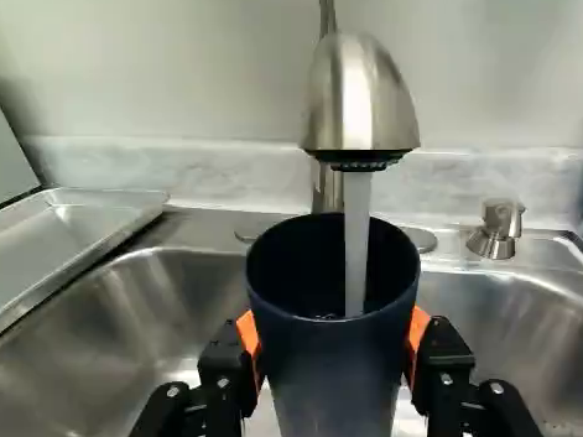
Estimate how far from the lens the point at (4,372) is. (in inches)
About 10.9 inches.
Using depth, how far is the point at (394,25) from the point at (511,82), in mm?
About 157 millimeters.
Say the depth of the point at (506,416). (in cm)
About 8.9 centimeters.
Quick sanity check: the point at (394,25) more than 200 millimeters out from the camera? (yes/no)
Yes.
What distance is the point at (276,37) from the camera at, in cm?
About 40.1 centimeters.
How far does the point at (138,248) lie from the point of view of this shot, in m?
About 0.398 meters.
